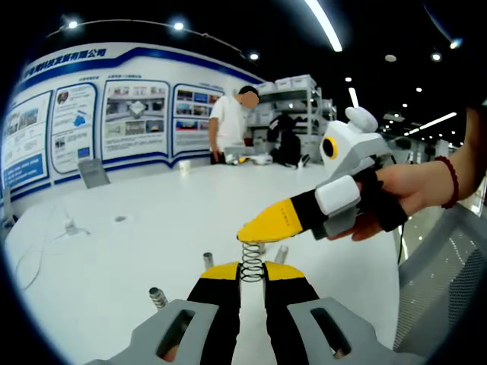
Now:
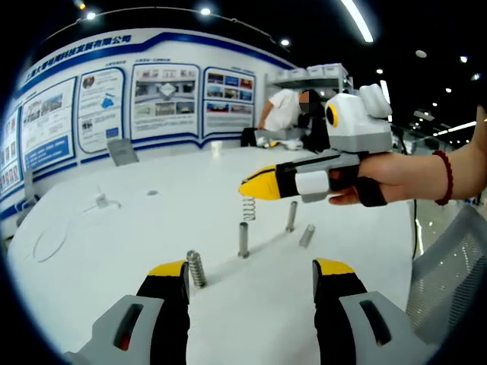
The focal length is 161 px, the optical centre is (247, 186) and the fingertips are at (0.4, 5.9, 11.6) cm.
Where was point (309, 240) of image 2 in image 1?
[283, 261]
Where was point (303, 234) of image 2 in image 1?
[276, 256]
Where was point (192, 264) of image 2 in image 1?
[157, 301]
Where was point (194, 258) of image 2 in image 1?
[157, 295]
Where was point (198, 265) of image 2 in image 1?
[163, 301]
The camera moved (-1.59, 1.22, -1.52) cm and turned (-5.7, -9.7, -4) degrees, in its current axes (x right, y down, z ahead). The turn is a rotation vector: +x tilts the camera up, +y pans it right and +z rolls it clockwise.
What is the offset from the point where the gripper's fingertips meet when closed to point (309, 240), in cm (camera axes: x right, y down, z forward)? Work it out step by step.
In image 1: (283, 261)
Lens distortion: too large to triangulate
Depth ≈ 25.6 cm
Right of the camera ≈ 10.8 cm
Down from the camera ≈ 9.5 cm
From the fingertips = (right, down, depth) - fingertips = (10.8, 9.5, 25.6) - (0.4, 5.9, 11.6) = (10.4, 3.6, 14.0) cm
Would the fingertips close on that exact spot? no
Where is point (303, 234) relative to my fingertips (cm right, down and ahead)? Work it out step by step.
In image 1: (276, 256)
Lens distortion: small
With the camera's turn undone = (276, 256) rotated by (5.7, 9.7, 4) degrees = (299, 243)
Parallax in y = 243 - 234 = 9 px, too small to triangulate
Depth ≈ 26.5 cm
Right of the camera ≈ 9.8 cm
Down from the camera ≈ 8.6 cm
From the fingertips = (right, down, depth) - fingertips = (9.8, 8.6, 26.5) - (0.4, 5.9, 11.6) = (9.4, 2.7, 14.9) cm
Would the fingertips close on that exact spot? no
